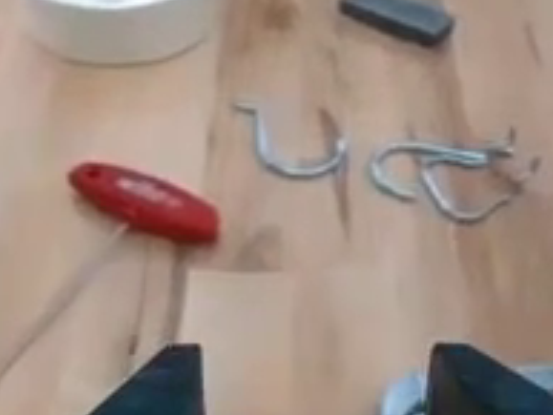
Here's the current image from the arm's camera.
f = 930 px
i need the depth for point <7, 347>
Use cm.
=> 37.1 centimeters or so.
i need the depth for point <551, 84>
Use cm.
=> 52.1 centimeters or so.
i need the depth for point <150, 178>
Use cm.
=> 42.7 centimeters or so.
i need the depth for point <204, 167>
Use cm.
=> 45.9 centimeters or so.
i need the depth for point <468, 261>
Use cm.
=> 41.7 centimeters or so.
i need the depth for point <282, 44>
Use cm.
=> 54.4 centimeters or so.
